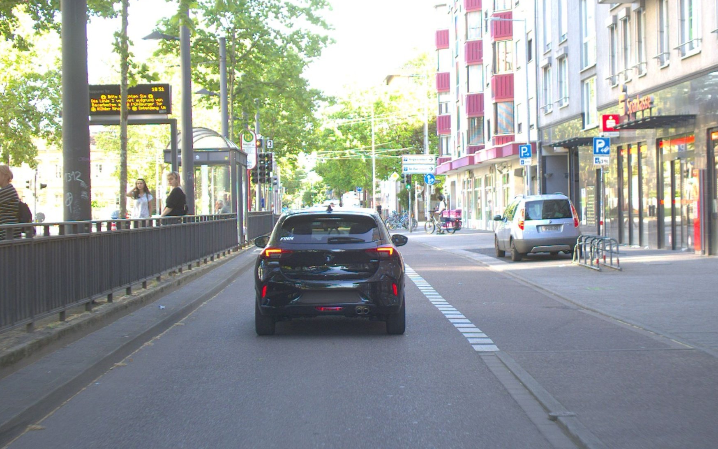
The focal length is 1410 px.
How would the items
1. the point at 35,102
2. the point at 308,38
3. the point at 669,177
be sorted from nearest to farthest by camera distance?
the point at 669,177 → the point at 308,38 → the point at 35,102

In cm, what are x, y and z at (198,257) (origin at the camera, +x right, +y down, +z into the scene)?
(-278, 57, 2445)

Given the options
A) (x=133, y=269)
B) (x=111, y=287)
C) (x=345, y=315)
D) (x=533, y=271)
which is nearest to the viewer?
(x=345, y=315)

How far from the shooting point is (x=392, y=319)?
14.9m

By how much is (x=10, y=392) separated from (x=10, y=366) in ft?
0.78

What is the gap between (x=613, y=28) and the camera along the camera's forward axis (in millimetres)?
44159

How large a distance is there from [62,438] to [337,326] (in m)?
5.94

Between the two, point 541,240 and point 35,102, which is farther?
point 35,102

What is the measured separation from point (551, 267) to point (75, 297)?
20801 mm

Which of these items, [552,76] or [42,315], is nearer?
[42,315]

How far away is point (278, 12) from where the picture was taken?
44157mm

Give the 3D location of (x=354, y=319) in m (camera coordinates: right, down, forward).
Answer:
(-0.04, 1.00, 14.96)

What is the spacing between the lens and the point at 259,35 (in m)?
46.0

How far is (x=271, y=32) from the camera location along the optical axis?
41940mm

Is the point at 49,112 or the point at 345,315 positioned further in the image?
the point at 49,112

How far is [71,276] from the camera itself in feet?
44.5

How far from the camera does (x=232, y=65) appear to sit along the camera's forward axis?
1698 inches

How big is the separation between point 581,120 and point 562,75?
522 centimetres

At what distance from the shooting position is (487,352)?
14827mm

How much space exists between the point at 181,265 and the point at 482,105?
176 ft

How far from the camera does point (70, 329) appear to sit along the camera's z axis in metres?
13.7

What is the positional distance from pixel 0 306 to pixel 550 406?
4282mm

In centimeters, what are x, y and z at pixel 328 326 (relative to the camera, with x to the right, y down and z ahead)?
(-33, 108, 1510)
